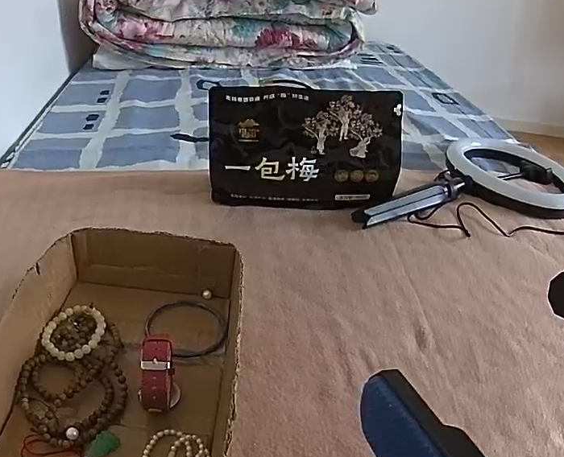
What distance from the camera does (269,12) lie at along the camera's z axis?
3.790ft

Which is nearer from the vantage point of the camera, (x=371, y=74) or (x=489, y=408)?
(x=489, y=408)

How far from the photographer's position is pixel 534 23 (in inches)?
68.82

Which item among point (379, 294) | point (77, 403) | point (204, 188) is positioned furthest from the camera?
point (204, 188)

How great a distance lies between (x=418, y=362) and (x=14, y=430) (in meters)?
0.341

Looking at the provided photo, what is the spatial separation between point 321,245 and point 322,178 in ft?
0.296

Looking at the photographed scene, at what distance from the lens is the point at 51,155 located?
728 millimetres

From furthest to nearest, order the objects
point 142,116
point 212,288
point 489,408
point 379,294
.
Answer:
point 142,116, point 379,294, point 212,288, point 489,408

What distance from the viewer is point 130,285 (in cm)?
45.9

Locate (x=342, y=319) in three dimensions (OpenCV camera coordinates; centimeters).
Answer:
(5.9, 8.4, 46.6)

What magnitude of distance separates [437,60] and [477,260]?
1.440 m

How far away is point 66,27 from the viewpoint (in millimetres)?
1083

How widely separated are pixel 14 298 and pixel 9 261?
0.154 m

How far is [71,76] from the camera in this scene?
1.170 m

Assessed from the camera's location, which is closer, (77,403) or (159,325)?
(77,403)

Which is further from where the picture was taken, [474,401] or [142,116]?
[142,116]

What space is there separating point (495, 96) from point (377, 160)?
62.72 inches

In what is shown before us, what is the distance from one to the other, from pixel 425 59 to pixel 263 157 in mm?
1441

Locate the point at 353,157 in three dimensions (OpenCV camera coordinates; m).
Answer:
(0.089, -0.085, 0.600)

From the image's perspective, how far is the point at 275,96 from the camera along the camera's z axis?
1.839 ft

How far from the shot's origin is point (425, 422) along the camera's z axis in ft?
0.299

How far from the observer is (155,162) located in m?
0.714

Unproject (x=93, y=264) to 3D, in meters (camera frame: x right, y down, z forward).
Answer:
(-0.180, 0.035, 0.452)
